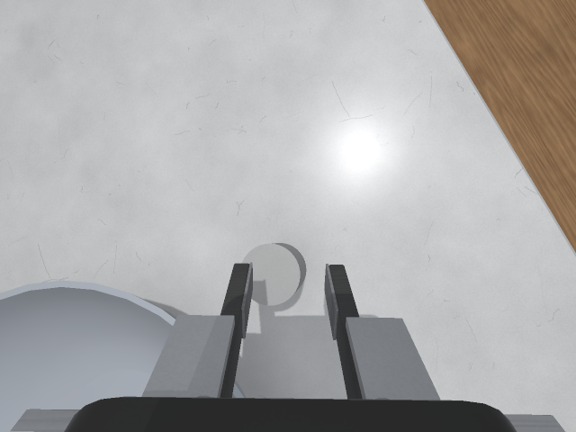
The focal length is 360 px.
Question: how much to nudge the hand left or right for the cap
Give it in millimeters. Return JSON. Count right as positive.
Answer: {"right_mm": -6}

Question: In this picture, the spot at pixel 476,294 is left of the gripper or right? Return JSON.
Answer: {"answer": "right"}

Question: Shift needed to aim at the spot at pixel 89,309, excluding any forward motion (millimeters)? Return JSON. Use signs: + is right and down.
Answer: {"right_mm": -104, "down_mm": 41}

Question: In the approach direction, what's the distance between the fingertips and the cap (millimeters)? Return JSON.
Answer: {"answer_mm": 29}

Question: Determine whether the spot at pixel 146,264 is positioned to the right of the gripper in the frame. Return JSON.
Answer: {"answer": false}

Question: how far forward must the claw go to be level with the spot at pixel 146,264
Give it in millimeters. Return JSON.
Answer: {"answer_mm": 68}

